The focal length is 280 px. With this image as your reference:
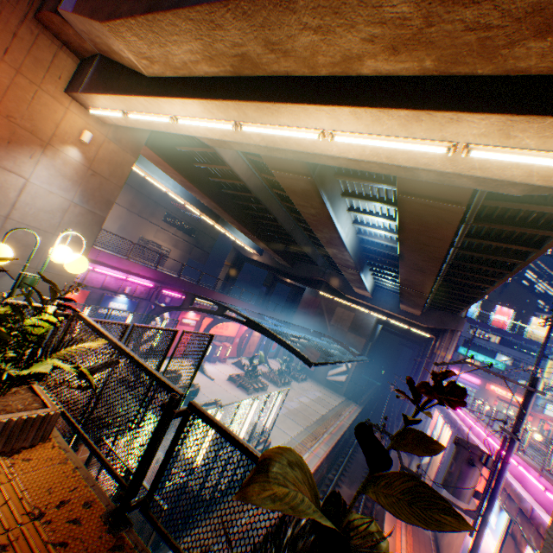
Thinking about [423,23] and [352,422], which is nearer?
[423,23]

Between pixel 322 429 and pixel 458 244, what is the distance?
2007 centimetres

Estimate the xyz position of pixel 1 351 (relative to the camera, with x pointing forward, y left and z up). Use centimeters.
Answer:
(281, 280, -76)

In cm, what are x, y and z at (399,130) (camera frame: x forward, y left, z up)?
(489, -218, 258)

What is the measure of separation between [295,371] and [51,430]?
123ft

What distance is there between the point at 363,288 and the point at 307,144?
25.3 meters

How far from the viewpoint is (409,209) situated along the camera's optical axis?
10211 millimetres

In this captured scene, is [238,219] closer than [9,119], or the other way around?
[9,119]

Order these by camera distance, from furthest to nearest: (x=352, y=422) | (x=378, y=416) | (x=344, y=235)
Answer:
1. (x=378, y=416)
2. (x=352, y=422)
3. (x=344, y=235)

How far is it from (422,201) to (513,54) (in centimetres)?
602

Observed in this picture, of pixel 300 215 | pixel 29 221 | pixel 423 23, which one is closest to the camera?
pixel 423 23

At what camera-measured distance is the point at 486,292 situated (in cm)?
1938

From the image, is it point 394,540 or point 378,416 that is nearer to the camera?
point 394,540

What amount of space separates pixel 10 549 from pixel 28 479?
0.69 meters

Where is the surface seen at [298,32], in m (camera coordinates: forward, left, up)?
(4.65, -0.37, 4.10)

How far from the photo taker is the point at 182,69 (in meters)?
6.86

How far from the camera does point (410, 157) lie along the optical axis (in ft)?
17.7

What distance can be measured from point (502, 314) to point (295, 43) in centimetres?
6902

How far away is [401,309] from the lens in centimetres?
3169

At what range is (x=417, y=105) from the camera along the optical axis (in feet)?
14.3

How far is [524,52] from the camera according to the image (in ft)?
11.8

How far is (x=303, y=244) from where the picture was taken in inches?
1213

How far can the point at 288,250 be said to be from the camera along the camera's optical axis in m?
34.7
